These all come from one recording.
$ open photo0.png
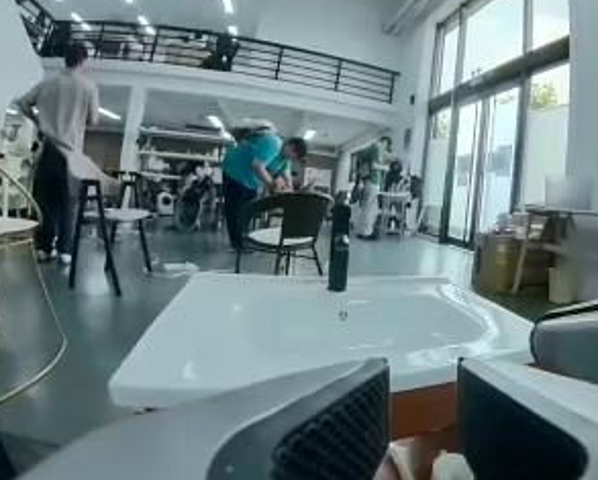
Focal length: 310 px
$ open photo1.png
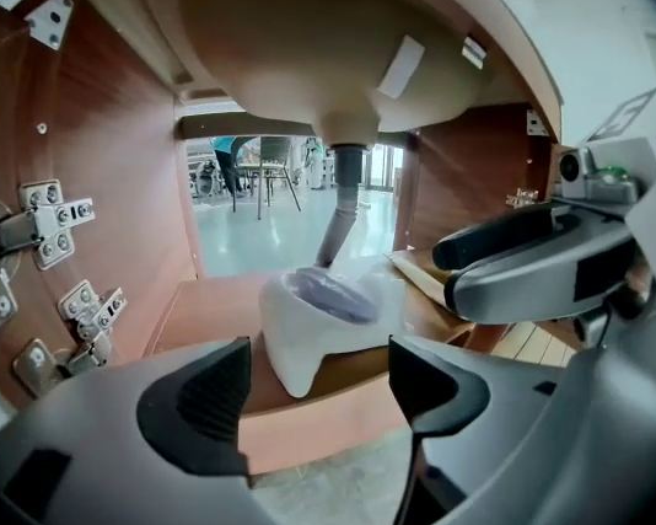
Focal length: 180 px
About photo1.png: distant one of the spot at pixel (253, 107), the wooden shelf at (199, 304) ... the wooden shelf at (199, 304)
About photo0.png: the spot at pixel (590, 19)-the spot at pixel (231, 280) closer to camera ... the spot at pixel (231, 280)
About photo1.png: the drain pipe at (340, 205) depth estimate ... 0.25 meters
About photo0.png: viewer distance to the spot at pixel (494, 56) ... 3.33 meters
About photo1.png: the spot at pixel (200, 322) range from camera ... 0.20 meters
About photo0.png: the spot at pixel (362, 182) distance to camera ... 4.70 meters
